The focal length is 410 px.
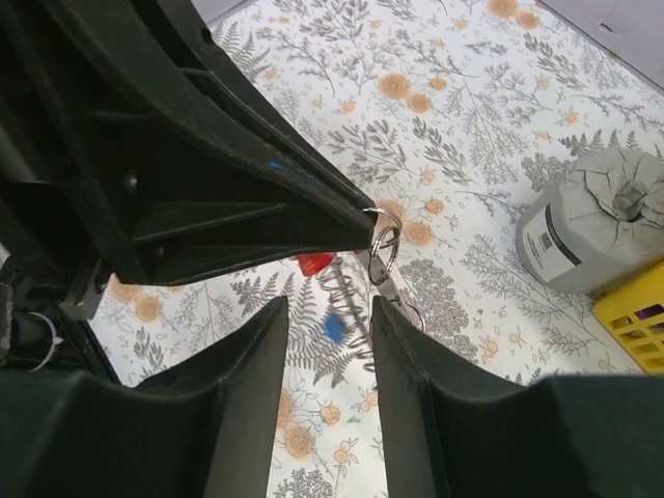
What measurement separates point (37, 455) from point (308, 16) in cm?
64.5

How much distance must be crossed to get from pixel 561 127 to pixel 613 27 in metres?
0.167

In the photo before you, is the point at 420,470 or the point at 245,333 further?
the point at 245,333

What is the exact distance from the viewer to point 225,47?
0.561m

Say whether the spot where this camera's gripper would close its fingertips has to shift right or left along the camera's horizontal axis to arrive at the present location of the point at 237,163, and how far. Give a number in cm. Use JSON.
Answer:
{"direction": "left", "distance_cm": 2.4}

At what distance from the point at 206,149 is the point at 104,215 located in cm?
3.4

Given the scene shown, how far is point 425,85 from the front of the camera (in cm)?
52.1

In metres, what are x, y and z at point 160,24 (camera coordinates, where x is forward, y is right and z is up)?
(0.101, -0.043, 0.057)

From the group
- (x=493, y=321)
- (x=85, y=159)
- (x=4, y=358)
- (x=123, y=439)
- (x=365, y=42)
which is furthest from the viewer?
(x=365, y=42)

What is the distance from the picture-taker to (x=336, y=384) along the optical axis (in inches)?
16.13

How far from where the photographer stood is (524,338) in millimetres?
414

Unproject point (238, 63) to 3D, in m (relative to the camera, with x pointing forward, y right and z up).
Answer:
(0.550, -0.128, 0.258)

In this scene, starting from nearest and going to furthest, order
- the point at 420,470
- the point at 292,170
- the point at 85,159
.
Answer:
the point at 420,470, the point at 85,159, the point at 292,170

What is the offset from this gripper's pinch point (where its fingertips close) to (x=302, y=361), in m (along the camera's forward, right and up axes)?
(0.270, -0.029, -0.092)

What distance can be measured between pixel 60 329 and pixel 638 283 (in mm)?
557

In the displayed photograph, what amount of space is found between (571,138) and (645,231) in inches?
7.95

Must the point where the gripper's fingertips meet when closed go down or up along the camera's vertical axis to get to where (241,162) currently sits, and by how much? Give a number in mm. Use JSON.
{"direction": "up", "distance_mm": 43}

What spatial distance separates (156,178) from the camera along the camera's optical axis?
118mm

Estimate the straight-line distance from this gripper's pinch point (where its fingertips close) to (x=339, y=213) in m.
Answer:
0.036

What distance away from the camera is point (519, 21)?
1.798 feet

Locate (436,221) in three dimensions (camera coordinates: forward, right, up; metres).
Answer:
(0.460, 0.117, 0.036)

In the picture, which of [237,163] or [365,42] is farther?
[365,42]

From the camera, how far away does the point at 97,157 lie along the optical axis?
9.7 centimetres

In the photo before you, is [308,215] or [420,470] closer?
[420,470]

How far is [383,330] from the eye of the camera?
11.6cm

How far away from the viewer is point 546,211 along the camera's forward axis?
37.0cm

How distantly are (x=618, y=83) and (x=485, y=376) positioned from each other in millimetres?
592
